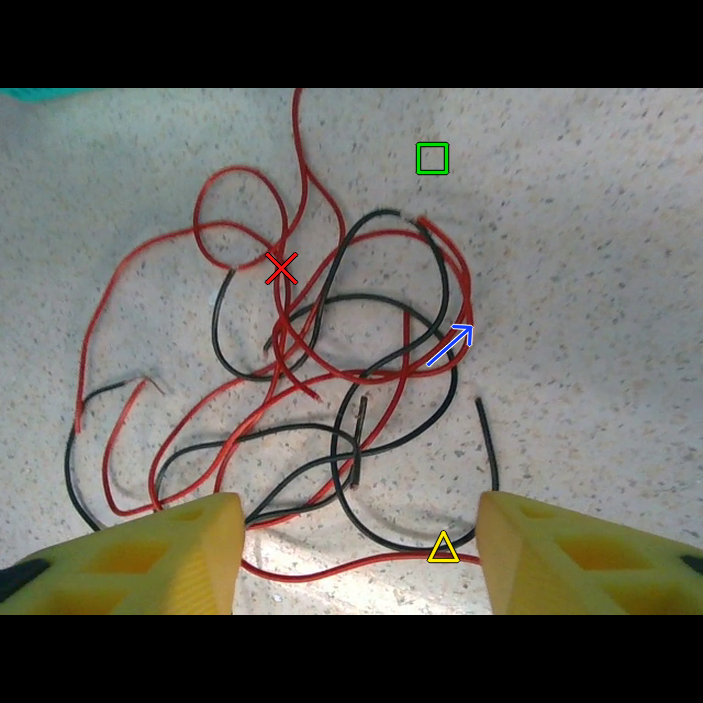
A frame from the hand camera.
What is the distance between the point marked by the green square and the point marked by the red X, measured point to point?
4.0in.
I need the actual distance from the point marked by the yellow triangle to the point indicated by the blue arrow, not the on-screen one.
4.1in.
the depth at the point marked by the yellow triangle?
7.9in.
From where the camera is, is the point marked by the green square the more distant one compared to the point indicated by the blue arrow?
Yes.
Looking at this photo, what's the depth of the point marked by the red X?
9.7in.
